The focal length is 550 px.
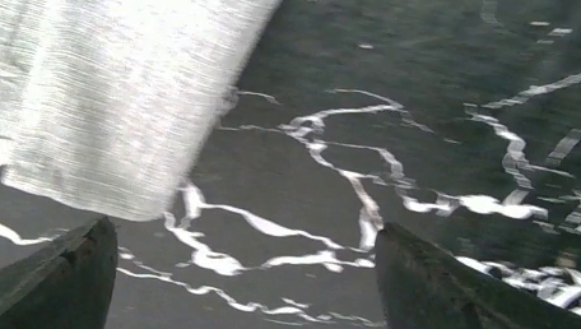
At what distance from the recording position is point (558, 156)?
219 mm

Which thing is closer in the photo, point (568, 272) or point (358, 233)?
point (358, 233)

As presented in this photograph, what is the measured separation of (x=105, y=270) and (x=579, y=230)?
20.1cm

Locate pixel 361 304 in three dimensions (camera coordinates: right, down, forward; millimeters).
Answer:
(32, 64, 256)

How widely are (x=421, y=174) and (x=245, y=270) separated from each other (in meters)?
0.08

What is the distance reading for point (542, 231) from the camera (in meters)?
0.24

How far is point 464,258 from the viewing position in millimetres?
245

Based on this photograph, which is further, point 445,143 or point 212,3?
point 445,143

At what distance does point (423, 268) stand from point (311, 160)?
105mm

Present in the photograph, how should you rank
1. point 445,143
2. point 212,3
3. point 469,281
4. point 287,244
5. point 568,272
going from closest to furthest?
point 469,281 → point 212,3 → point 445,143 → point 287,244 → point 568,272

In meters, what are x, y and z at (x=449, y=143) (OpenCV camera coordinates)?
(0.059, -0.008, 0.211)

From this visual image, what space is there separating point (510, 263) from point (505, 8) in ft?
0.39

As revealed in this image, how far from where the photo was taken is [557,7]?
0.608 feet

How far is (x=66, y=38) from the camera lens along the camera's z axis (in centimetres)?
16.3

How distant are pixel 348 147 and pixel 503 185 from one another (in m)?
0.07

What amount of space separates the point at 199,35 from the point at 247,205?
79mm

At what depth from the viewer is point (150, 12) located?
16.0cm

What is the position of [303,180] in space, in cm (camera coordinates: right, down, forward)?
(0.5, 0.6, 21.4)

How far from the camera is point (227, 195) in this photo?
21.5cm

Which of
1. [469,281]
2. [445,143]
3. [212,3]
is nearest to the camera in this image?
[469,281]

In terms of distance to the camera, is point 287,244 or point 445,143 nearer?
point 445,143

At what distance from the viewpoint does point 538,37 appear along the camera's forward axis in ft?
0.62

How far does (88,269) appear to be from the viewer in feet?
0.39
